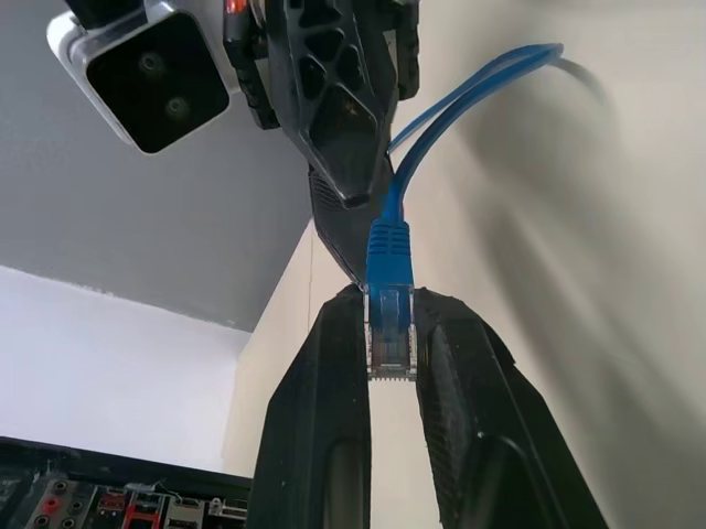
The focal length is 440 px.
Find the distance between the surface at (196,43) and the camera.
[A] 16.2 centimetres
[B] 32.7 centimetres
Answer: A
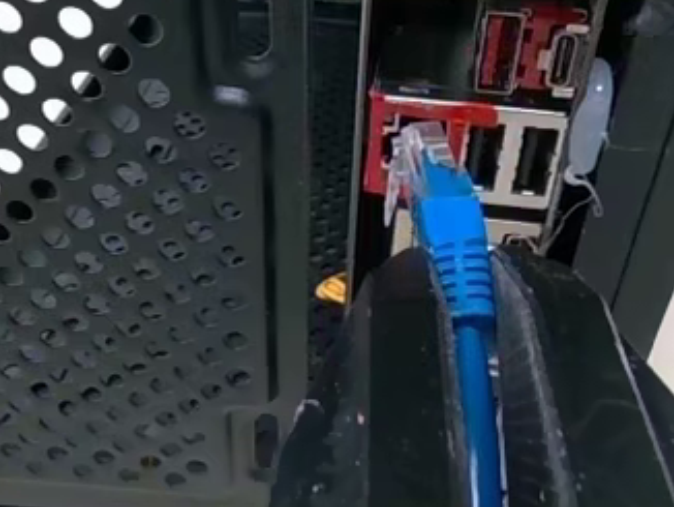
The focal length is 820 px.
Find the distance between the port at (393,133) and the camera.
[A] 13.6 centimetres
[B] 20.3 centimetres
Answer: A
